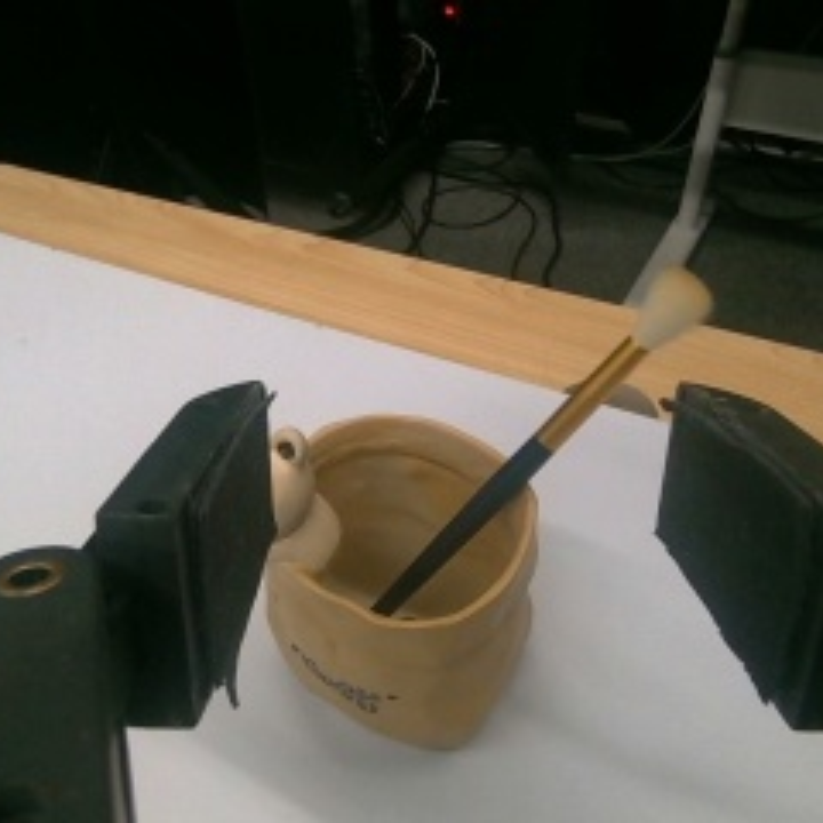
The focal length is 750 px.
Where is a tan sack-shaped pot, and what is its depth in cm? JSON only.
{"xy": [413, 670], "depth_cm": 19.1}
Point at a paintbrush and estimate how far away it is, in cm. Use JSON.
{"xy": [680, 300], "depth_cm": 16.9}
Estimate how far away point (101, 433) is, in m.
0.347
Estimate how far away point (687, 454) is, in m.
0.094
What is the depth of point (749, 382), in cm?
36.5
